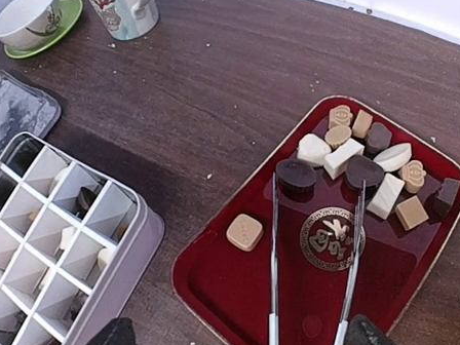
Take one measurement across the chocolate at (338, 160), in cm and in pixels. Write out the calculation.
True size: about 4.0 cm
Endpoints: (325, 171), (360, 143)
Size in pixels = sqrt((360 - 325)^2 + (171 - 143)^2) = 45 px
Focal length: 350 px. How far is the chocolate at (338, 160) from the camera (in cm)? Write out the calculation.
Distance from the camera = focal length * true size / size in pixels = 350 * 4.0 / 45 = 31.1 cm
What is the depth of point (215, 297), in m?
0.27
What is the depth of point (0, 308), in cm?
24.2
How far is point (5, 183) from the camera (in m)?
0.31
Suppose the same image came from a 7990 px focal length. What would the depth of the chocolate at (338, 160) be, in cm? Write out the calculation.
Distance from the camera = focal length * true size / size in pixels = 7990 * 4.0 / 45 = 710.2 cm
